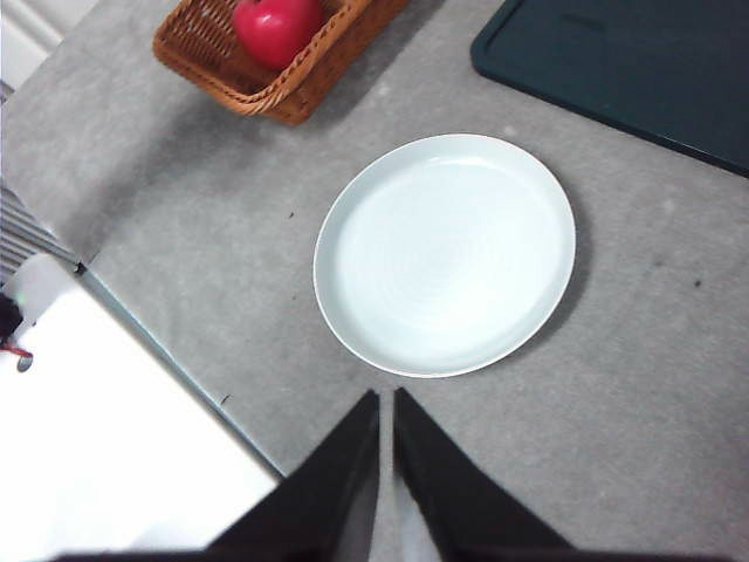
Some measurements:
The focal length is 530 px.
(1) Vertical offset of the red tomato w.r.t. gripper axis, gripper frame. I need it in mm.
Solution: Up: 108 mm
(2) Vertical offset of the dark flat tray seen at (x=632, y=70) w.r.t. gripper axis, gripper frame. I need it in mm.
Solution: Up: 74 mm
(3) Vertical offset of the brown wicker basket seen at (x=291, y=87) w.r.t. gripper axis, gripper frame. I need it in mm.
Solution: Up: 62 mm
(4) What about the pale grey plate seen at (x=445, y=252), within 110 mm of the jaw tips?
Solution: No
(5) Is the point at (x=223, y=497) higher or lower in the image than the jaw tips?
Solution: Lower
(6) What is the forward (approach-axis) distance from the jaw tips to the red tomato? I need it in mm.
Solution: Around 399 mm
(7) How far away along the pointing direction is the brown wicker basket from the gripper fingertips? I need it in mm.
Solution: Around 343 mm
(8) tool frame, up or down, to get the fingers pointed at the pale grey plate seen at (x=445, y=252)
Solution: Down
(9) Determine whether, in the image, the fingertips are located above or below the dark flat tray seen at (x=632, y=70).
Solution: Below
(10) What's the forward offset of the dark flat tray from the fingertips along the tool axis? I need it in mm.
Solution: Around 307 mm
